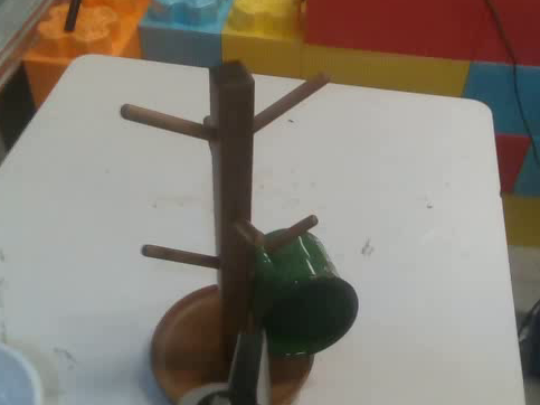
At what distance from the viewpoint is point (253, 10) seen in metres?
1.201

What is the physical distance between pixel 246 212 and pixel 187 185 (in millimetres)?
325

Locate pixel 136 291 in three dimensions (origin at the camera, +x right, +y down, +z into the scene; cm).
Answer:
(-13.3, 8.9, 67.8)

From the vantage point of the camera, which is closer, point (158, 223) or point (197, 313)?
point (197, 313)

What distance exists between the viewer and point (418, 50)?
3.866ft

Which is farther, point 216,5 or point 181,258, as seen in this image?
point 216,5

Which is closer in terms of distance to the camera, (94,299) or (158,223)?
(94,299)

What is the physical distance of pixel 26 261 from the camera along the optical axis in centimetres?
70.2

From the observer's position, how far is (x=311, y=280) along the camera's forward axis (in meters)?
0.518

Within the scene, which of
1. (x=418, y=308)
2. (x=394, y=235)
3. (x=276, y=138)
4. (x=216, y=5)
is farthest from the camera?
(x=216, y=5)

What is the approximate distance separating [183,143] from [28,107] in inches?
20.25

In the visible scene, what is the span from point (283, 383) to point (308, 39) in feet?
2.434

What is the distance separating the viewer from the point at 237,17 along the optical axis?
1212mm

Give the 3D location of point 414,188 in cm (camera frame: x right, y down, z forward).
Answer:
(17.2, -1.7, 80.3)

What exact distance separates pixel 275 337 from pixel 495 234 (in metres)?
0.322

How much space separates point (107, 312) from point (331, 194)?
0.945 feet

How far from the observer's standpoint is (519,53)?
1165 mm

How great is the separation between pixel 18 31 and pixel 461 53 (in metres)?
0.727

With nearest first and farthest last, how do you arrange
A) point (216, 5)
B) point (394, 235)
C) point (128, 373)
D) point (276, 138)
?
point (128, 373), point (394, 235), point (276, 138), point (216, 5)

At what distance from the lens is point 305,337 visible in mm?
565

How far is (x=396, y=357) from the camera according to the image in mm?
632

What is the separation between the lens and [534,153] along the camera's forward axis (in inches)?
51.47

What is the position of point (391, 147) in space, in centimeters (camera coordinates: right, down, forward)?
(15.4, -7.0, 85.5)
